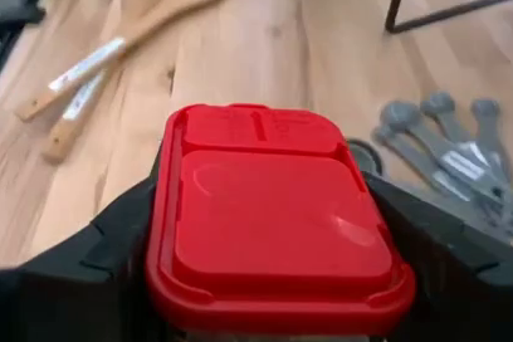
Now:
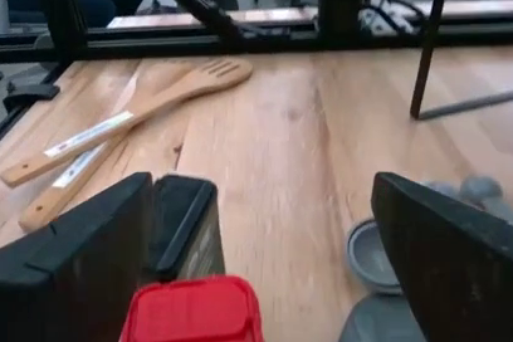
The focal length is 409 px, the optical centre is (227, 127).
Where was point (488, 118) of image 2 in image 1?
[455, 29]
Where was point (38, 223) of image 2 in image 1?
[58, 153]
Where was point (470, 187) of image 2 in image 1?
[429, 103]
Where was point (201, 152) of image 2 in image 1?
[193, 76]
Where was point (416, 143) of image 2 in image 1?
[388, 59]
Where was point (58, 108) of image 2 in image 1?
[49, 32]
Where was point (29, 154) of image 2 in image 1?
[33, 84]
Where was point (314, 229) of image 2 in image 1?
hidden
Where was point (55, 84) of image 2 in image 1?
[39, 5]
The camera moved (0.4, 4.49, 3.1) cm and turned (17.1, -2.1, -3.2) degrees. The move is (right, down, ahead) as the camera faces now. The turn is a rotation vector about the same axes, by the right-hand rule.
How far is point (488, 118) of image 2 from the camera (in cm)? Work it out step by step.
Match in image 1: (455, 29)
Lens distortion: small
Without the rotation = (455, 29) rotated by (-17.1, 2.1, 3.2) degrees = (472, 165)
Disparity in y = 165 - 118 = 47 px
Pixels from centre = 165 - 127 = 38 px
Depth = (focal length * move down - pixels from centre * move ahead) / disparity = (409 * 4.49 - 38 * 3.1) / 47 = (1836.41 - 117.8) / 47 = 1718.61 / 47 = 36.6 cm
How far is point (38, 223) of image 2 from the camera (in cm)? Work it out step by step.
Match in image 1: (58, 153)
Lens distortion: small
Without the rotation = (58, 153) rotated by (-17.1, 2.1, 3.2) degrees = (61, 271)
Disparity in y = 271 - 223 = 48 px
Pixels from centre = 271 - 127 = 144 px
Depth = (focal length * move down - pixels from centre * move ahead) / disparity = (409 * 4.49 - 144 * 3.1) / 48 = (1836.41 - 446.4) / 48 = 1390.01 / 48 = 29.0 cm
